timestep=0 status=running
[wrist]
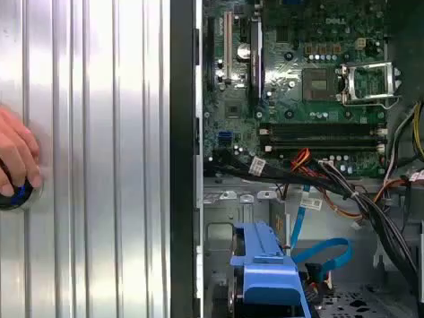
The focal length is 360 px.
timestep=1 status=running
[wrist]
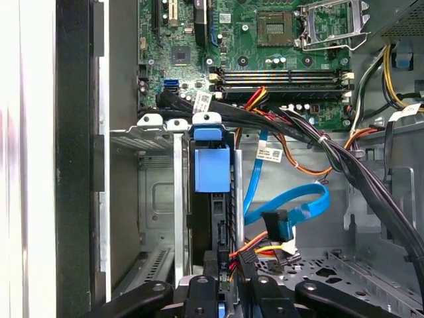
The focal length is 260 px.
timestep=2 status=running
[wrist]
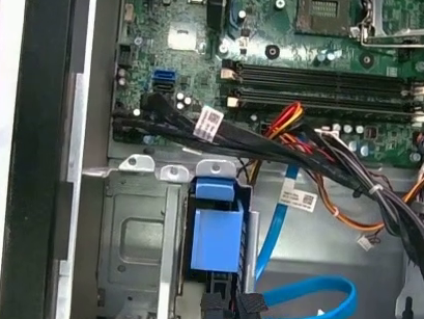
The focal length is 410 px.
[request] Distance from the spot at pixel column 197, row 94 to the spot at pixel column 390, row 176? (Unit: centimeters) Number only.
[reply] 16.7
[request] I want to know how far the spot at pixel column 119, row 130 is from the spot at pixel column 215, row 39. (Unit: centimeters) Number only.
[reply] 10.3
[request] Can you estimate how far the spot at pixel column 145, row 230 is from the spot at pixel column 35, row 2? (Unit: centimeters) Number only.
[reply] 21.0
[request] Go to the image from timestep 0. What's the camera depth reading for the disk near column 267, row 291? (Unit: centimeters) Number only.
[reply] 10.9
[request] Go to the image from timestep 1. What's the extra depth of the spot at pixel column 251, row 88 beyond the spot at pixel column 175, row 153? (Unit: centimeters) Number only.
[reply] 13.2
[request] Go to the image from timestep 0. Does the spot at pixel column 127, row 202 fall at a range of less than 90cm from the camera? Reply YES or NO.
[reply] YES.
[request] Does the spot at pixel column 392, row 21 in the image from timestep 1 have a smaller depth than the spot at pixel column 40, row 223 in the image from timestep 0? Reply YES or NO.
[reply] YES.
